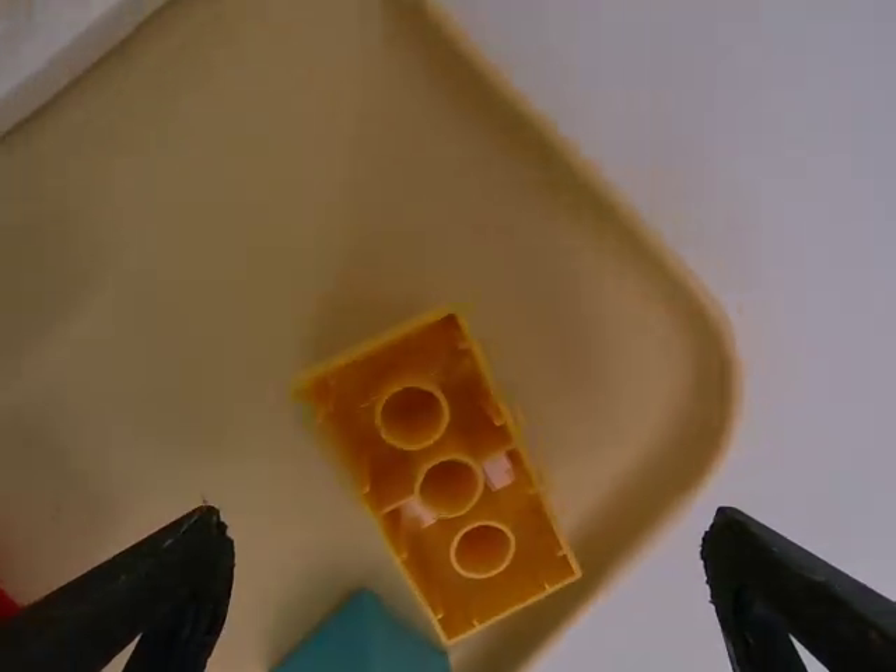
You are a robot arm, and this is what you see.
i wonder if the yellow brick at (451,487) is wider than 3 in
No
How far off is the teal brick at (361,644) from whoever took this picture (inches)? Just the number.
4.7
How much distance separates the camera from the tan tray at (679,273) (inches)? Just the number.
4.8
